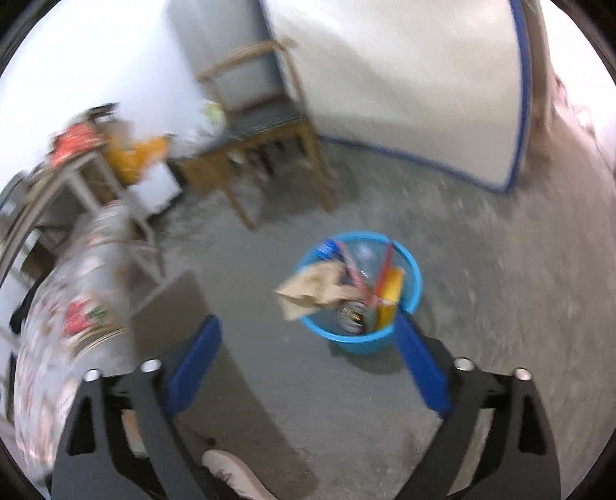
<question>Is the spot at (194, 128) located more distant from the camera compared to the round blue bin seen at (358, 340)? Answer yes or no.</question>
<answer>yes</answer>
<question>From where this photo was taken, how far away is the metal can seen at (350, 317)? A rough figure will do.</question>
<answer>40cm</answer>
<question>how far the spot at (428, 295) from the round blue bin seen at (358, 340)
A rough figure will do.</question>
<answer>33cm</answer>
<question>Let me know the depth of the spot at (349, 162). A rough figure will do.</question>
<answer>116cm</answer>
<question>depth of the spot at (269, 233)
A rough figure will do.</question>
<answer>96cm</answer>
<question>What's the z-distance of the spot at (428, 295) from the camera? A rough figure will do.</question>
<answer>58cm</answer>
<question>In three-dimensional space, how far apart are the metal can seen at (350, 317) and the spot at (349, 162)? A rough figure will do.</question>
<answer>98cm</answer>
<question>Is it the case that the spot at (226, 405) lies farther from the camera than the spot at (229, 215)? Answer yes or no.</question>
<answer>no</answer>
